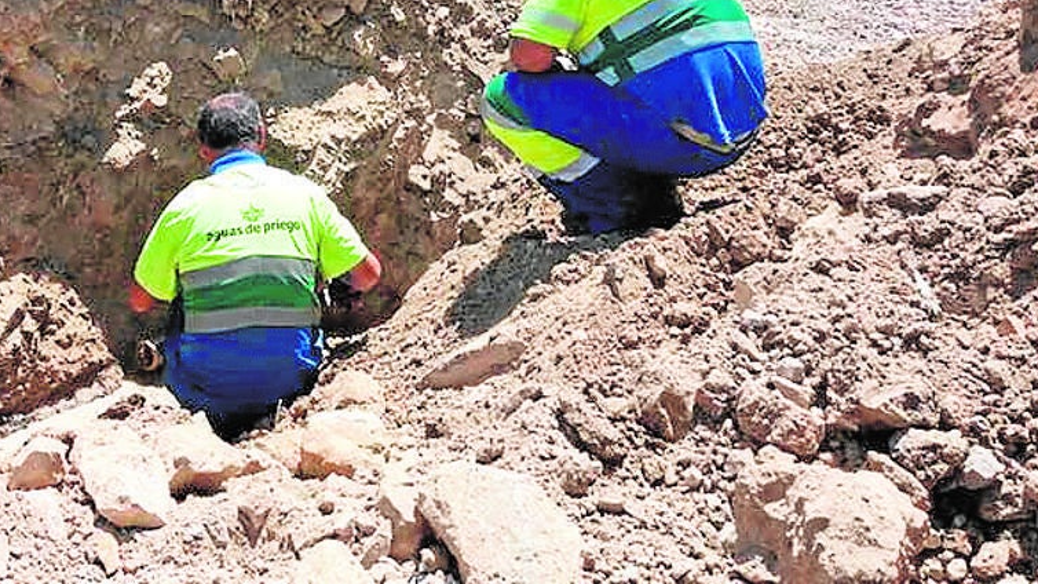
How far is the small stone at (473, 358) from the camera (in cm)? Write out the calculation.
Edge pixels: (423, 387), (520, 339)
Real span ≈ 31.9 cm
Span in the image = √((520 - 423)² + (387 - 339)²) = 108 px
Focal length ≈ 1320 px
Depth = focal length · real span / span in the image = 1320 · 31.9 / 108 = 389.9 cm
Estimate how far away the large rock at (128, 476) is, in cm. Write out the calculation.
Edge pixels: (95, 424), (151, 529)
Real span ≈ 27.2 cm
Span in the image = √((151 - 95)² + (529 - 424)²) = 119 px
Depth = focal length · real span / span in the image = 1320 · 27.2 / 119 = 301.7 cm
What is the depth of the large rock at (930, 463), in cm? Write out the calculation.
Edge pixels: (898, 434), (950, 479)
Real span ≈ 14.7 cm
Span in the image = √((950 - 898)² + (479 - 434)²) = 69 px
Depth = focal length · real span / span in the image = 1320 · 14.7 / 69 = 281.2 cm
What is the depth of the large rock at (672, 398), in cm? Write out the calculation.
Edge pixels: (671, 356), (671, 441)
Real span ≈ 20.1 cm
Span in the image = 441 - 356 = 85 px
Depth = focal length · real span / span in the image = 1320 · 20.1 / 85 = 312.1 cm
